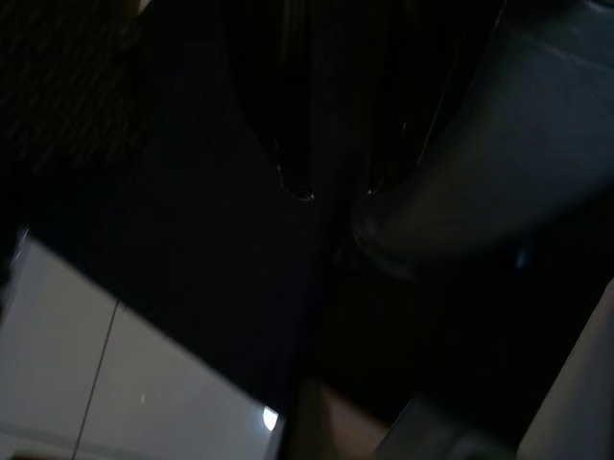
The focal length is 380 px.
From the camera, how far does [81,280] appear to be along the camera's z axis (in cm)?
64.4

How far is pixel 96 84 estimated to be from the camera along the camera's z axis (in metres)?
0.55

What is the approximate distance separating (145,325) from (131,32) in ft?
1.58

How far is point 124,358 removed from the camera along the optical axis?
0.63 metres

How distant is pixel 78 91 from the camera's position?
0.53m

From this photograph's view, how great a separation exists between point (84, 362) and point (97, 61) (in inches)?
18.82

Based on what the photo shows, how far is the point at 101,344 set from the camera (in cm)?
63.9

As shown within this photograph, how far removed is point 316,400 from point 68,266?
467 mm

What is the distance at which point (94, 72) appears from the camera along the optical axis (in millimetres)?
546

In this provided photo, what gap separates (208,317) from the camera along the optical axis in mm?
621

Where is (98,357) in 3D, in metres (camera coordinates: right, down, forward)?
(-0.353, 0.202, 0.638)

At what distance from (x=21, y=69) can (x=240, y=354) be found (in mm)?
487

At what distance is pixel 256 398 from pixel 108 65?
1.822 feet

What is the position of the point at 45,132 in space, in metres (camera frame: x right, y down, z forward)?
(-0.350, -0.139, 0.505)

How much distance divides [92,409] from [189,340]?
0.20 meters

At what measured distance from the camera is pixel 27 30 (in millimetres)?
472

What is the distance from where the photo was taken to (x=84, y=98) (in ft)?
1.77

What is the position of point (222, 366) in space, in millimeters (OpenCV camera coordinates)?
(-140, 208, 617)
